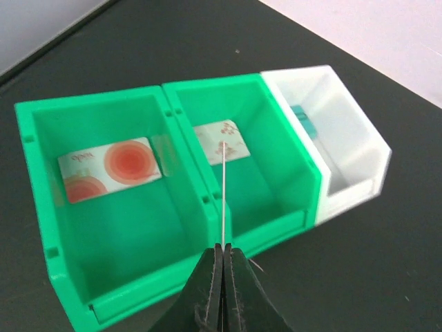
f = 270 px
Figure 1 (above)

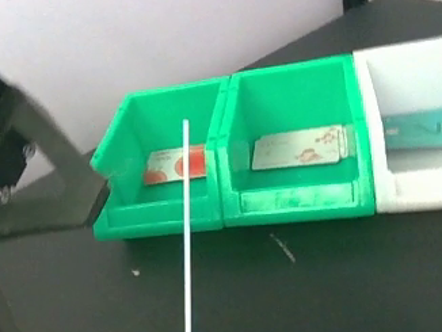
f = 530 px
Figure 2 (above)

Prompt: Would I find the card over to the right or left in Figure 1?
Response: Left

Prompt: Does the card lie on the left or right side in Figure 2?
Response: Right

